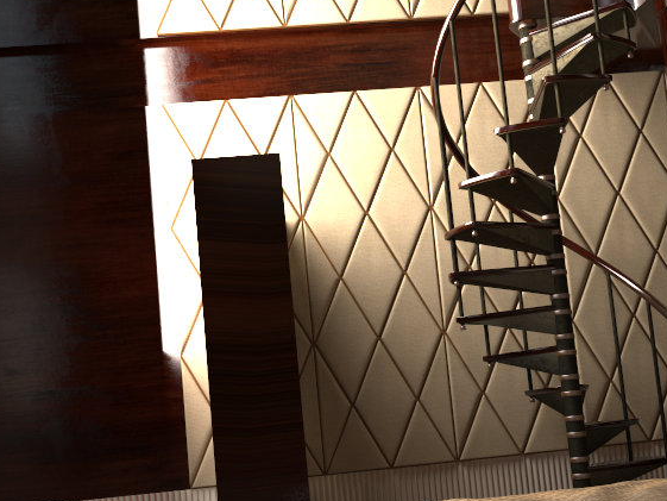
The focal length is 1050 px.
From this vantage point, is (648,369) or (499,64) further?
(648,369)

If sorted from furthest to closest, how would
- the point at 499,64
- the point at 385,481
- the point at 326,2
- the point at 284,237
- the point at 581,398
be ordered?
the point at 326,2 → the point at 385,481 → the point at 581,398 → the point at 499,64 → the point at 284,237

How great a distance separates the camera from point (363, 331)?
4.82m

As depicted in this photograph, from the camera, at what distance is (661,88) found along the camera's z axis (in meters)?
5.08

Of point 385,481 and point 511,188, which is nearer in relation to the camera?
point 511,188

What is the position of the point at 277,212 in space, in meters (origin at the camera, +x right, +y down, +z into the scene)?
(-0.19, -0.13, 3.66)

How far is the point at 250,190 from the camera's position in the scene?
3669 millimetres

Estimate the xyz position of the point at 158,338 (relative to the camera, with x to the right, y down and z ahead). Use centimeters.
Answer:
(-79, 40, 481)

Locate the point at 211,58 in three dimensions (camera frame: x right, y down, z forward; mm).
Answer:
(-583, -913, 5109)

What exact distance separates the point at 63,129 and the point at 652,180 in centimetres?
278

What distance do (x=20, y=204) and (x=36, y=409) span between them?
0.94 meters

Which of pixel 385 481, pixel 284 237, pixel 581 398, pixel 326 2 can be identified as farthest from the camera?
pixel 326 2

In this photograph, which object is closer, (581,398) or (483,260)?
(581,398)

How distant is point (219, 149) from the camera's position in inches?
194

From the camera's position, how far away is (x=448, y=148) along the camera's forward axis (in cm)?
468

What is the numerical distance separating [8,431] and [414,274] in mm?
1945

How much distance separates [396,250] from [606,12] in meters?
1.41

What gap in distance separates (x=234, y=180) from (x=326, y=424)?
4.97 ft

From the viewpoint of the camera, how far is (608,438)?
4348mm

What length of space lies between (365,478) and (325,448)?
232 mm

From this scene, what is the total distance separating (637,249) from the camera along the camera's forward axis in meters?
4.93

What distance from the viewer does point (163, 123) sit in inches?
195

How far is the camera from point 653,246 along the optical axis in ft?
16.3
